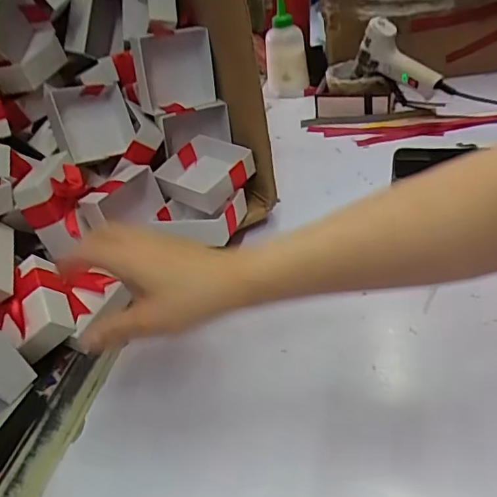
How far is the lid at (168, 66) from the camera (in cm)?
50.4
